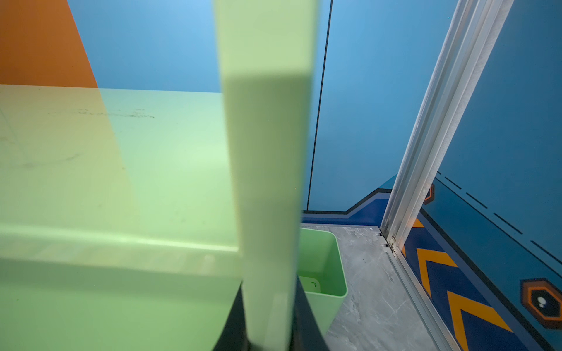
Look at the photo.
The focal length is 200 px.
- If I'm looking through this camera, how far away is point (193, 58), in cm?
- The camera is 32.7 cm from point (193, 58).
- From where this photo was taken, how far away is point (479, 73), in cm?
- Point (479, 73) sits about 28.3 cm away.
- What's the distance from my viewpoint to point (100, 185), in cm?
- About 7.8 cm.
- Is point (404, 237) nearer to the point the photo was taken from than point (361, 93)? Reply YES or NO.
- NO
- Find the real distance, not the image one, between point (100, 185) and point (404, 237). (in cm)
- They're about 51.8 cm apart.
- Now find how far point (433, 66) is from point (73, 72). (in cm)
- About 60.6 cm.
